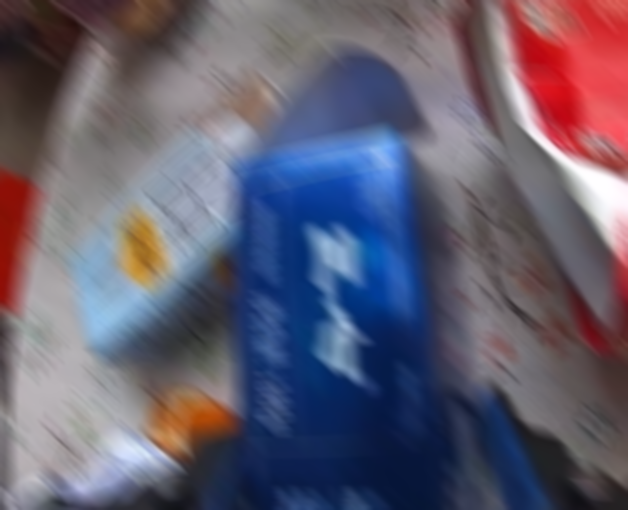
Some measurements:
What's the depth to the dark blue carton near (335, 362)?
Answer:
8.4 centimeters
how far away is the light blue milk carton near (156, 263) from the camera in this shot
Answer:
15.3 centimeters
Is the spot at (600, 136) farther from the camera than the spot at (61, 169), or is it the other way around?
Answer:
the spot at (61, 169)
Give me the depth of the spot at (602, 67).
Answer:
8.4 centimeters
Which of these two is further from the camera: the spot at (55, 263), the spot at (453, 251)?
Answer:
the spot at (55, 263)
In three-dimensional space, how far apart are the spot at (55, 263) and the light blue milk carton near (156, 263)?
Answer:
15.0 centimeters
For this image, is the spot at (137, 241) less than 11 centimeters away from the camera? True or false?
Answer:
false
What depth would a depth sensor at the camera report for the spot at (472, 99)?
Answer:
14.3 centimeters
